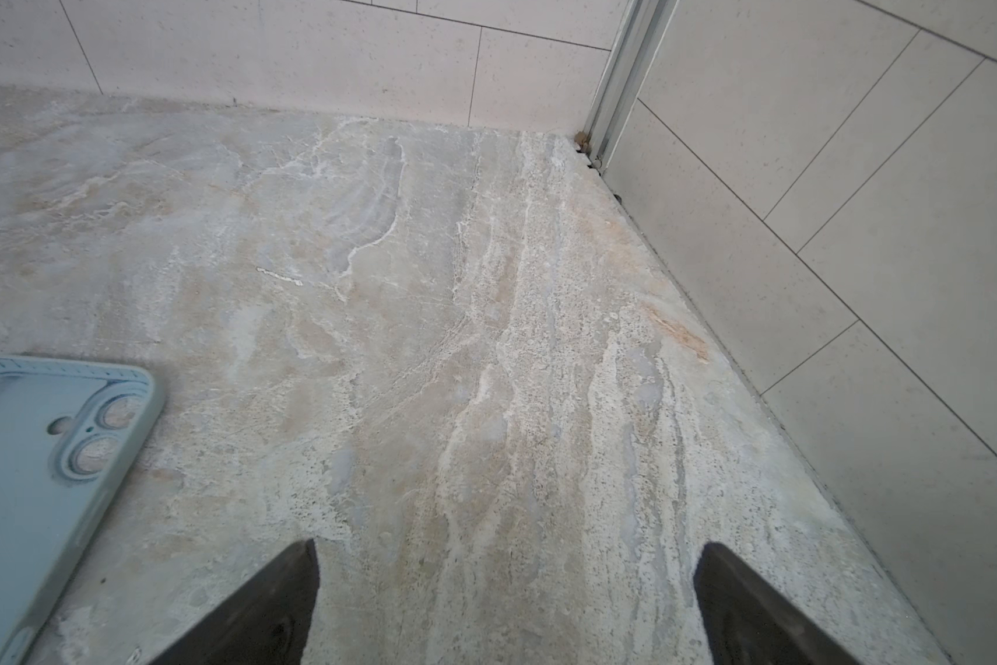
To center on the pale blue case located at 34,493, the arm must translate left.
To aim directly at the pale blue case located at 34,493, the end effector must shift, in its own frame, down.
